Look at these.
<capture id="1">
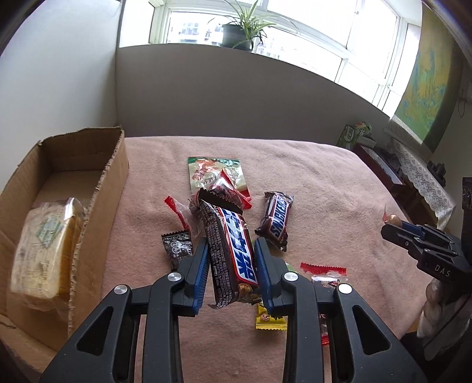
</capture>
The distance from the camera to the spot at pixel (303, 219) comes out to 22.9 cm.
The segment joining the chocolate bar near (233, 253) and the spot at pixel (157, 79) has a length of 69.5 cm.
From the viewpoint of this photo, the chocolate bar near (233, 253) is 9.9 cm away.
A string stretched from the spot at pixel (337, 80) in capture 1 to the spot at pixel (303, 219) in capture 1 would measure 180.7 cm.
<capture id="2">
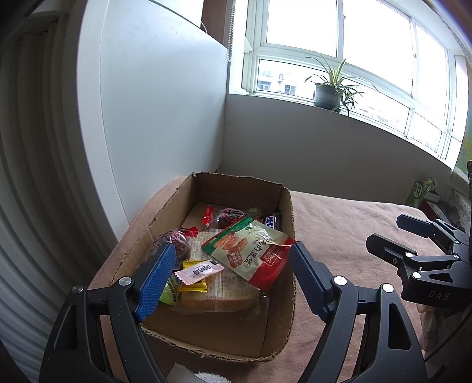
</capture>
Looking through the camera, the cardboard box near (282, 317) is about 13.6 cm away.
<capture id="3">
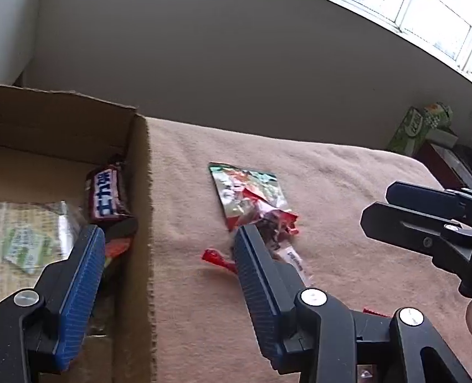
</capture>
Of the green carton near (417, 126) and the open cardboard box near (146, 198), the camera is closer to the open cardboard box.
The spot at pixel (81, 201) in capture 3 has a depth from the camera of 25.5 cm.
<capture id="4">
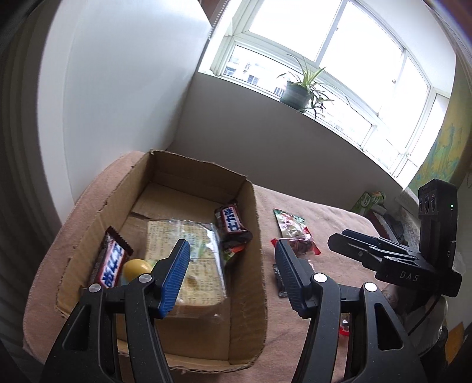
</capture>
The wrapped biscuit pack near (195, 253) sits 18.4 cm from the camera.
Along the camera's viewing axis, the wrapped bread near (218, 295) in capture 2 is 15.5 cm out.
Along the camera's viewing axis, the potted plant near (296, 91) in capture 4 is 68.9 cm out.
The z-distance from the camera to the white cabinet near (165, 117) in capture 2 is 31.7 cm.
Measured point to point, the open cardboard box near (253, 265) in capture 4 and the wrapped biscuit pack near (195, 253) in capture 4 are 6.4 cm apart.
